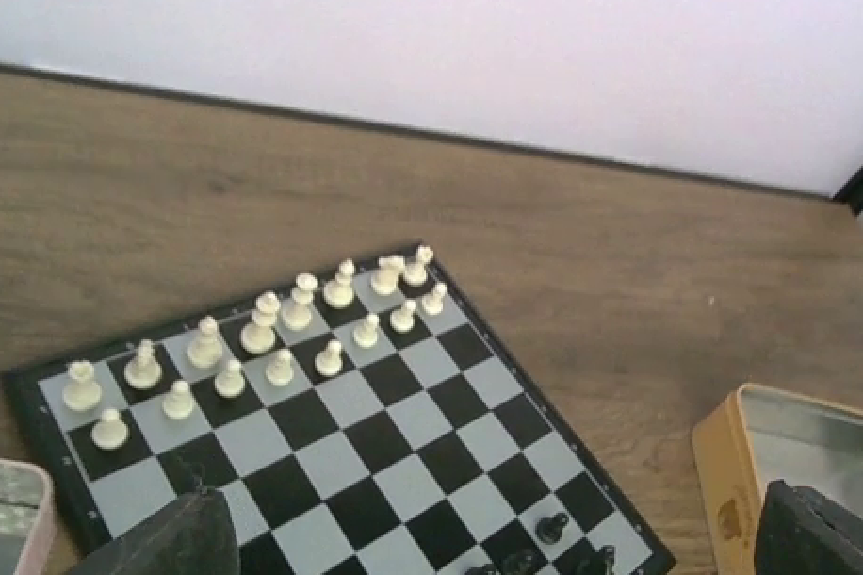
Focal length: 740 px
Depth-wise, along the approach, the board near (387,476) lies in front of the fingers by 0.259 m.
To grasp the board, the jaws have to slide left.
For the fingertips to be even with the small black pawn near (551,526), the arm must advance 0.256 m.
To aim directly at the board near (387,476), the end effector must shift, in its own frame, down.
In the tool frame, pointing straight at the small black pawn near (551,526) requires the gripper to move down.
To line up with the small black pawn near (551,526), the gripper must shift right.
